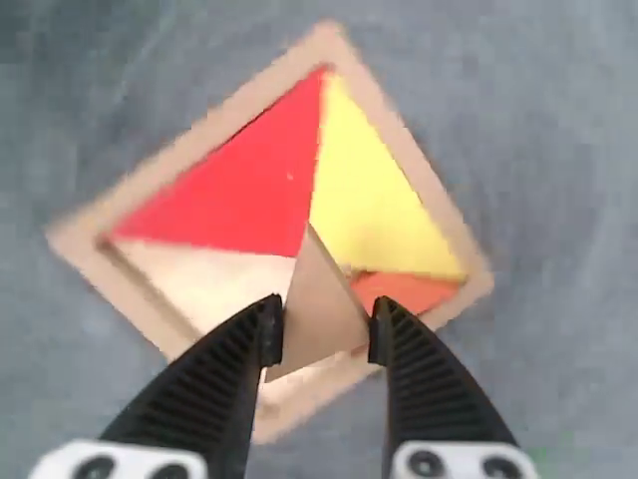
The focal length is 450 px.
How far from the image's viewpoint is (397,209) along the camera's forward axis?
0.566 feet

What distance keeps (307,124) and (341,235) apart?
4.3 centimetres

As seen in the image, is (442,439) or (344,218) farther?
(344,218)

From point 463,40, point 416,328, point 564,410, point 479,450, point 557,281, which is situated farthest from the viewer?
point 564,410

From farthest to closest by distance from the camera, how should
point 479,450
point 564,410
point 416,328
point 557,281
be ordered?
1. point 564,410
2. point 557,281
3. point 416,328
4. point 479,450

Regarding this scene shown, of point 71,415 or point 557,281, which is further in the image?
point 557,281

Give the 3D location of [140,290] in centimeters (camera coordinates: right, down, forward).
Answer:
(-6.8, 1.8, 16.3)

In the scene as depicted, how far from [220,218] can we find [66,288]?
0.208ft

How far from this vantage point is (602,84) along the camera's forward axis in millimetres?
184

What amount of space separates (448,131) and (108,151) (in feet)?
0.41

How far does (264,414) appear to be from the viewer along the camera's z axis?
19.1 centimetres

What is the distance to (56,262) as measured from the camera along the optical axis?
6.37 inches

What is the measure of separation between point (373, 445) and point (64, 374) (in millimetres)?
138

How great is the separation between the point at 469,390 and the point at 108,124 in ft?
0.45

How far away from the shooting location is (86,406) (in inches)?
7.10

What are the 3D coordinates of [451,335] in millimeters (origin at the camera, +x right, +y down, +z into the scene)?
(56, 44, 206)

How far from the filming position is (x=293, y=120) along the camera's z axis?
0.507ft

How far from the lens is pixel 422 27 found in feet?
0.54

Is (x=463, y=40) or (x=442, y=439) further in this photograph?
(x=463, y=40)

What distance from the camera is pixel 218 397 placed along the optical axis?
0.290 feet

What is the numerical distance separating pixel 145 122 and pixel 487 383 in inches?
7.44

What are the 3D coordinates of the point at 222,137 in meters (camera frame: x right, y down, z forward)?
(-0.036, -0.035, 0.153)

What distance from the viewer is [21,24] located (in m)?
0.14
